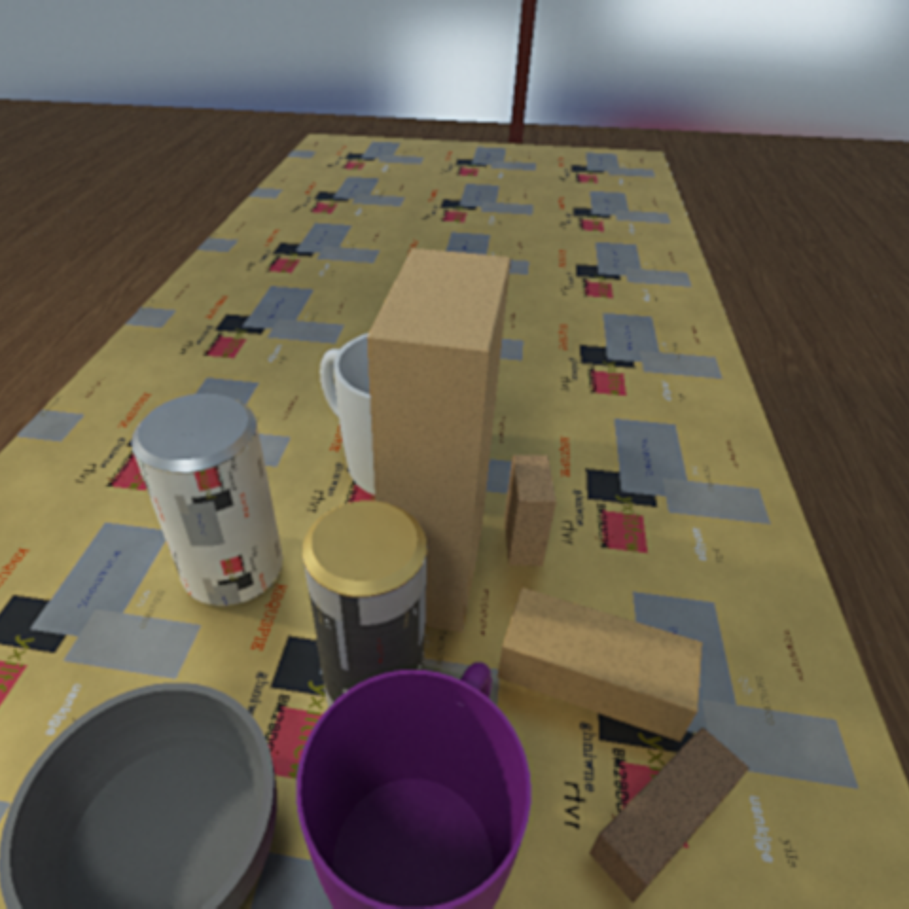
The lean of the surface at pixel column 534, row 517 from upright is 0°.
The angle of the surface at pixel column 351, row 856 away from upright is 90°.
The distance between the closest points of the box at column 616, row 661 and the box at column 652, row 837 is 5 mm.
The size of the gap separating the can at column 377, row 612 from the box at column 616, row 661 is 44 mm.
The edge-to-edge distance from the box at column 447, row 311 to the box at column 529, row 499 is 16 mm.
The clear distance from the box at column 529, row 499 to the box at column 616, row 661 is 42 mm.
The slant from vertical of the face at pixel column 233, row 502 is 0°.
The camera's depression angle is 41°.
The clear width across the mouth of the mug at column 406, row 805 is 82 mm.
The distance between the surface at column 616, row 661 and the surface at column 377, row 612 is 151 mm.
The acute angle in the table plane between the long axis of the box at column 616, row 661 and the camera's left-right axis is 19°.
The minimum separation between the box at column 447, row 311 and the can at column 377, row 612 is 25 mm.
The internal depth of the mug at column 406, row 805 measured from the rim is 92 mm.
